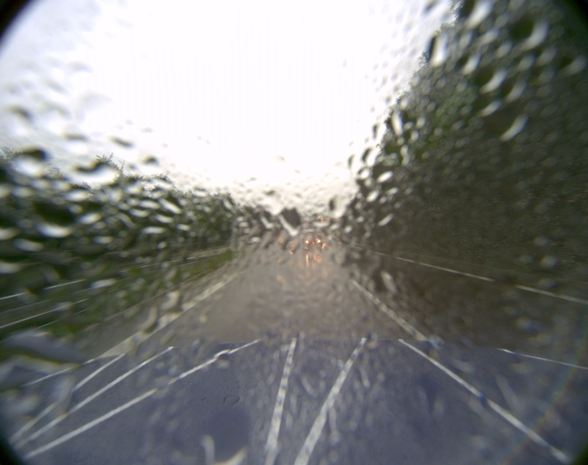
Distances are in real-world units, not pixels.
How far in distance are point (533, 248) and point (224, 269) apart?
1164cm

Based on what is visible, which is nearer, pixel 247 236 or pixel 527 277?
pixel 527 277

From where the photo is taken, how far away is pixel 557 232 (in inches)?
233

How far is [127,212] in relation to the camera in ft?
69.5

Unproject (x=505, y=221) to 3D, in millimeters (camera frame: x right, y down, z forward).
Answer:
(7653, -488, 7531)

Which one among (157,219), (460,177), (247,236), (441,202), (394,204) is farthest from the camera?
(247,236)

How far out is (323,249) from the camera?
787 inches

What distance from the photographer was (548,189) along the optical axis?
6.43 metres

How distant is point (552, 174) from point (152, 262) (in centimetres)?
2041

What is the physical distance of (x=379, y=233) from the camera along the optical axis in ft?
64.2

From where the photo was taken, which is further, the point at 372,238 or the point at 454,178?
the point at 372,238

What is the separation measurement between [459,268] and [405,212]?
735cm

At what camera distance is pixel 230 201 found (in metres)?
60.0

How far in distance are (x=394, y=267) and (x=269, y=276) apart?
11977 mm

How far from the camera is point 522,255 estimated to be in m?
6.67

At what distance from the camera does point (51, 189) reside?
14502 mm

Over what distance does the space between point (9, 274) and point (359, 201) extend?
1294 inches

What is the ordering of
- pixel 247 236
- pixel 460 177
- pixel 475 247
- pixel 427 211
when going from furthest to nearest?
pixel 247 236 > pixel 427 211 > pixel 460 177 > pixel 475 247

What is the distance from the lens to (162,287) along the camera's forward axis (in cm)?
595

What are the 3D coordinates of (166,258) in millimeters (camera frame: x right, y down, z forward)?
(-10183, 1826, 16289)

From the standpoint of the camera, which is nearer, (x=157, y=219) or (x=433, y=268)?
(x=433, y=268)

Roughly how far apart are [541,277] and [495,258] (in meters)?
1.54

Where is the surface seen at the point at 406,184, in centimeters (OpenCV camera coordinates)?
(893, -405, 1653)
